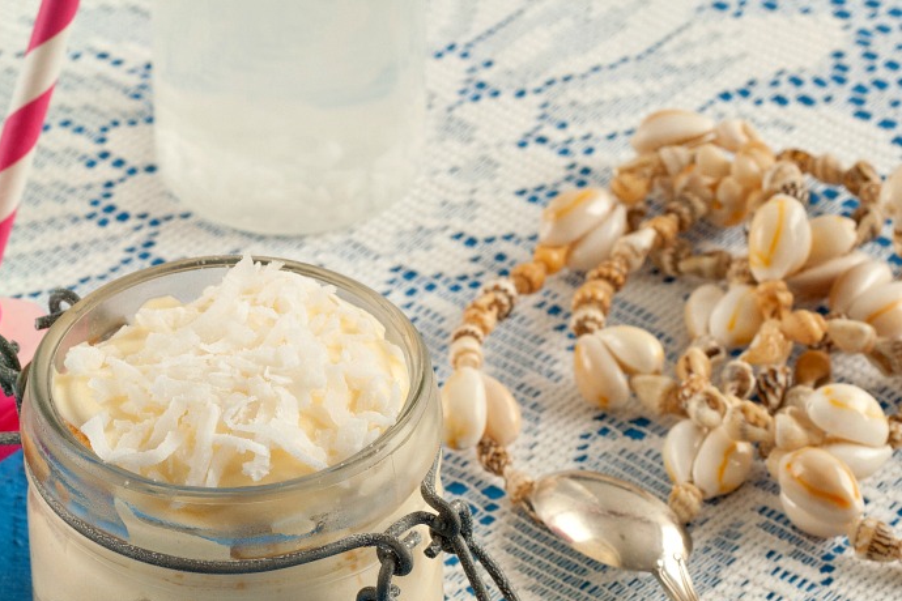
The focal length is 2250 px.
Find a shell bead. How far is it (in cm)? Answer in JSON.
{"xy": [706, 459], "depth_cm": 46.2}
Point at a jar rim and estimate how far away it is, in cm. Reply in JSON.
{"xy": [246, 490], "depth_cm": 37.3}
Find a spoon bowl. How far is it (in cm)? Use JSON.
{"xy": [608, 520], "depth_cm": 45.4}
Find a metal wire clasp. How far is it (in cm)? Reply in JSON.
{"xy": [369, 600], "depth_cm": 38.3}
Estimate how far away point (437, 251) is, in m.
0.541
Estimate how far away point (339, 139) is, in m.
0.532
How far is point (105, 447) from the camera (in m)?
0.384
